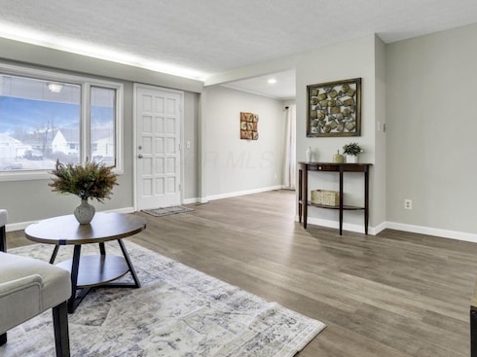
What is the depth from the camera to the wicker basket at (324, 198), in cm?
395.5
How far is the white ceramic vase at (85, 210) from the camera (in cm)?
225.6
